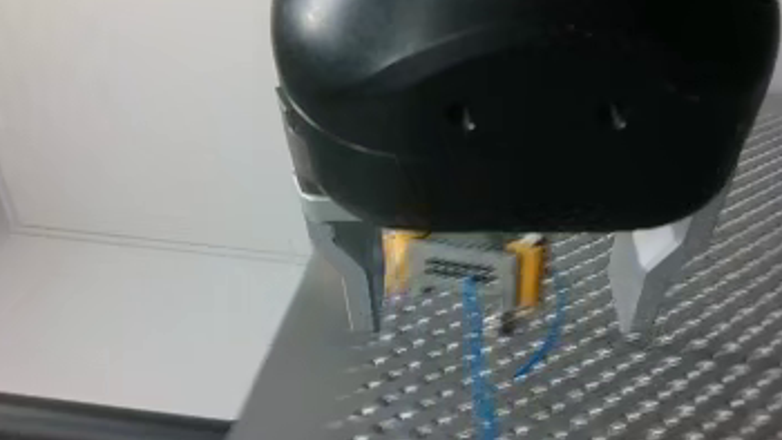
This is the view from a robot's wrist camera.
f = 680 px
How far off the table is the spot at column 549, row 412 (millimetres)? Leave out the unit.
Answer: 0
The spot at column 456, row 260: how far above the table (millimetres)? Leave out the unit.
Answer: 98
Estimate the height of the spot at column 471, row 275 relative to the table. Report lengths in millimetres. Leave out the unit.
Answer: 90
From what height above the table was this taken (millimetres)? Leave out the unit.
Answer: 263
